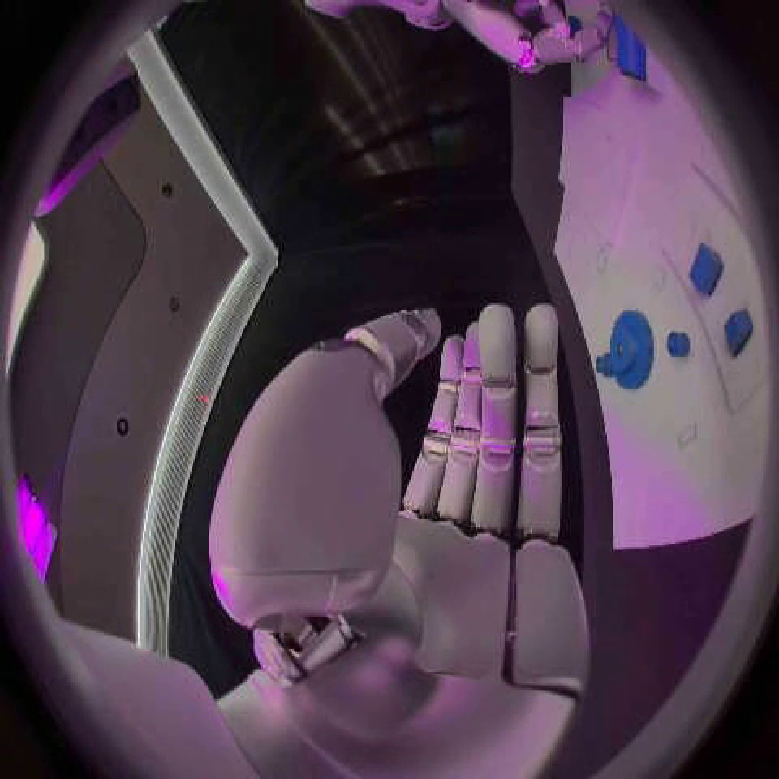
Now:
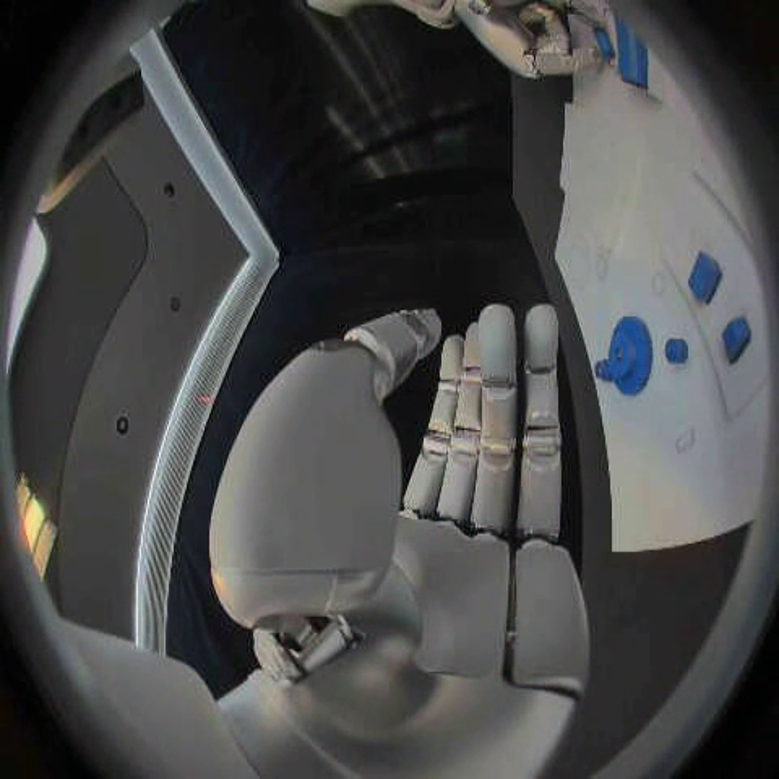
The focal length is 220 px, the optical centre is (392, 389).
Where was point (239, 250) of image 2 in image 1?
[238, 249]
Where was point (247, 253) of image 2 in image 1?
[246, 253]
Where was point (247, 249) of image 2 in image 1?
[246, 248]
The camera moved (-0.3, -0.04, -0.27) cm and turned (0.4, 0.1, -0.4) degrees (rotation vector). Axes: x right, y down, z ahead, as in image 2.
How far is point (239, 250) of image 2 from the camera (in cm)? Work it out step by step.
Same point in image 1: (238, 249)
Lens distortion: too large to triangulate
Estimated depth ≈ 144.9 cm
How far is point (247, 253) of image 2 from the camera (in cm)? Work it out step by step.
Same point in image 1: (246, 253)
Lens distortion: too large to triangulate
Estimated depth ≈ 149.9 cm
